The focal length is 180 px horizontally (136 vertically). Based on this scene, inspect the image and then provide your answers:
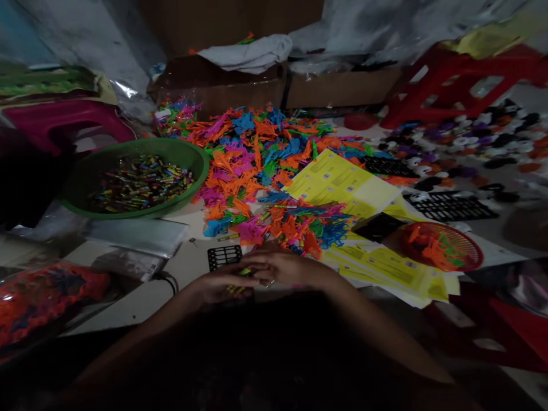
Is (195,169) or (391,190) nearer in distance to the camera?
(195,169)

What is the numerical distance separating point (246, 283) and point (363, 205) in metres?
0.434

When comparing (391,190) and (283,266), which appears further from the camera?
(391,190)

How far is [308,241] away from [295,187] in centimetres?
21.6

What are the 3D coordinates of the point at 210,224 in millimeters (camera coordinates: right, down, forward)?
(-168, 68, 456)

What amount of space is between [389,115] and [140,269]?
1184 millimetres

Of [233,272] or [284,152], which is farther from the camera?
[284,152]

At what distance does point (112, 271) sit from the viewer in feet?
1.081

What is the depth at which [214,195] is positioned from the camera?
20.37 inches

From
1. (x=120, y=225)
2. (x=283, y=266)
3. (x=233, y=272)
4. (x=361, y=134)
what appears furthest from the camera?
(x=361, y=134)

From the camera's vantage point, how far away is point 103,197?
391 millimetres

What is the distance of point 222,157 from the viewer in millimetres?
492

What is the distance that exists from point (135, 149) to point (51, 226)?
1.302ft

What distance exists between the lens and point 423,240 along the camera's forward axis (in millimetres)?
501

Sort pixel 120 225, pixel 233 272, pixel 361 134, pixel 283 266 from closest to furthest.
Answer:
pixel 283 266 < pixel 233 272 < pixel 120 225 < pixel 361 134

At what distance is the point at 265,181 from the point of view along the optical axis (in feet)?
1.837

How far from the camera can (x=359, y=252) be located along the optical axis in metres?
0.486

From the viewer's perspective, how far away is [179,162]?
0.539 m

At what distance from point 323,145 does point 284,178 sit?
177 millimetres

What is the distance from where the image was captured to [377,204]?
1.909 ft

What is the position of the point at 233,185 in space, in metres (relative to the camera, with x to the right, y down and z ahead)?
(-0.121, -0.079, 0.518)

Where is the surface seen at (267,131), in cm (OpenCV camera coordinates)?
(-2.3, -28.3, 52.9)

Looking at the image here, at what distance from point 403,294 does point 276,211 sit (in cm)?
34.7
